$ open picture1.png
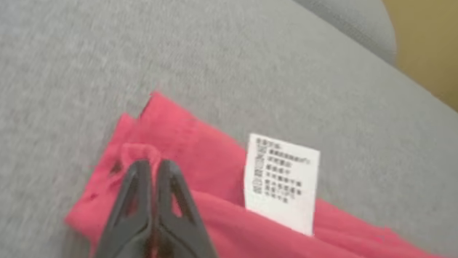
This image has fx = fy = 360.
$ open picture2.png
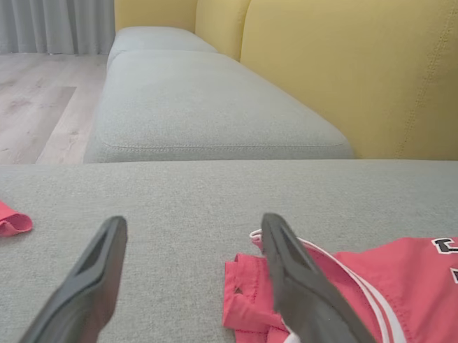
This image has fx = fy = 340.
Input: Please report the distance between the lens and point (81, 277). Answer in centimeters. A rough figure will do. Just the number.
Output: 8
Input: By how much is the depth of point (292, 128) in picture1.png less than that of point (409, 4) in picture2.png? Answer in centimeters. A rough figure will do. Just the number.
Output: 50
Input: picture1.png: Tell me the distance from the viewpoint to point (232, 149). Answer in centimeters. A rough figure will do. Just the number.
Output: 14
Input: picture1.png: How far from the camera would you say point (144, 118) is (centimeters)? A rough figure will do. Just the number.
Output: 13
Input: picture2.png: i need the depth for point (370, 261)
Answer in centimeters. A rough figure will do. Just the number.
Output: 27
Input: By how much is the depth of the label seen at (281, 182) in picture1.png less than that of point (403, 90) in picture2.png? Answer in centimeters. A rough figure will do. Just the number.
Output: 57
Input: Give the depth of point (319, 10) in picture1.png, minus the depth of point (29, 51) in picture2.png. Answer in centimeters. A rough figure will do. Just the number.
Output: -278
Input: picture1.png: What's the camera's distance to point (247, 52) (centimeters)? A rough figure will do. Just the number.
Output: 22
